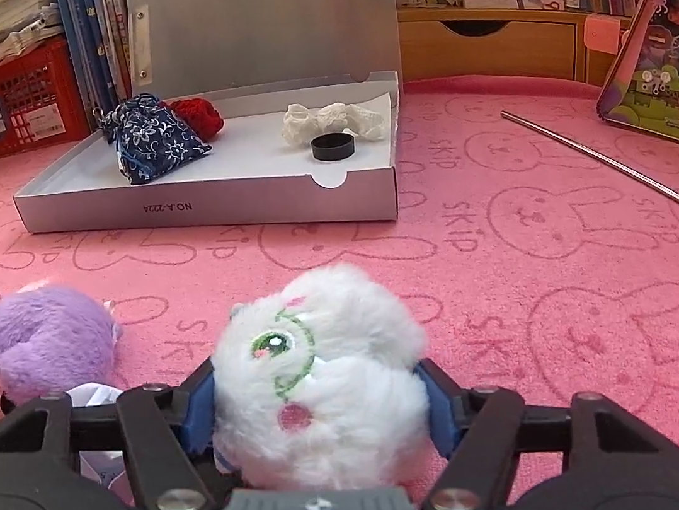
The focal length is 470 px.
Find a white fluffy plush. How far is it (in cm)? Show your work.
Location: (318, 375)
Endpoints: (214, 380), (417, 375)
Apparent size = sqrt((417 - 214)^2 + (380 - 375)^2) = 203 px
True size: about 5.4 cm
Depth = focal length * true size / apparent size = 470 * 5.4 / 203 = 12.5 cm
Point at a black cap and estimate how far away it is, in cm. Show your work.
Location: (333, 146)
Endpoints: (312, 149), (354, 144)
Apparent size = sqrt((354 - 312)^2 + (149 - 144)^2) = 42 px
True size: about 3.3 cm
Depth = focal length * true size / apparent size = 470 * 3.3 / 42 = 36.9 cm
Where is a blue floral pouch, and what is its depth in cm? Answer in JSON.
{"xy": [157, 142], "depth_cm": 37.7}
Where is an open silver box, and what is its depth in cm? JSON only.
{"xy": [212, 211], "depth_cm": 29.4}
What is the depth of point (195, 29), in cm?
48.1
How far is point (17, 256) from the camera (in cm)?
31.3
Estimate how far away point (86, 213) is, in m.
0.315
